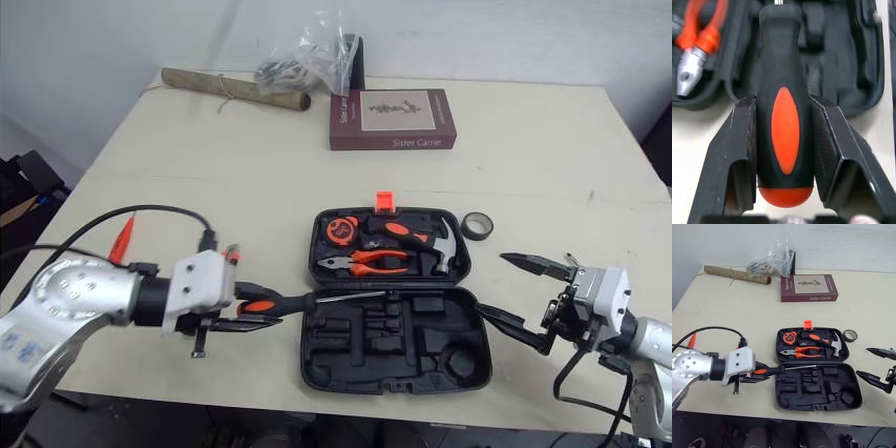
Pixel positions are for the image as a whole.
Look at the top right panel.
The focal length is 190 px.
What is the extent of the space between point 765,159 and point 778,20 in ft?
0.203

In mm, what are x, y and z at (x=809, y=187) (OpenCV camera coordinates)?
(9, 28, 71)

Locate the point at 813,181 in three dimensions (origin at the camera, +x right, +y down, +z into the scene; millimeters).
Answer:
(11, 26, 73)

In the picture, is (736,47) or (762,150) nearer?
(762,150)

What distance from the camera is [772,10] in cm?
8.8

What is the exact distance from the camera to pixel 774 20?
8.8cm

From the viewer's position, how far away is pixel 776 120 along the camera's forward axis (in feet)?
0.234

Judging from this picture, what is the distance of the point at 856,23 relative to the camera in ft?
0.750

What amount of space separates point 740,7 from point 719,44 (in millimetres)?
50

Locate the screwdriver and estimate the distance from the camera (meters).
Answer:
(786,118), 0.071 meters

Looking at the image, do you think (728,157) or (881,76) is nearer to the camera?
(728,157)

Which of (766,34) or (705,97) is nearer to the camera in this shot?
(766,34)

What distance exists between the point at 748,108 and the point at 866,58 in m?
0.179

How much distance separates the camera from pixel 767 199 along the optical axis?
0.236 feet

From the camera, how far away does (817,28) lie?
0.759 feet

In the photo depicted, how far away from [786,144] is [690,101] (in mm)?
150

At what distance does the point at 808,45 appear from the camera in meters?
0.222

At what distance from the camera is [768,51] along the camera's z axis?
8.9 centimetres
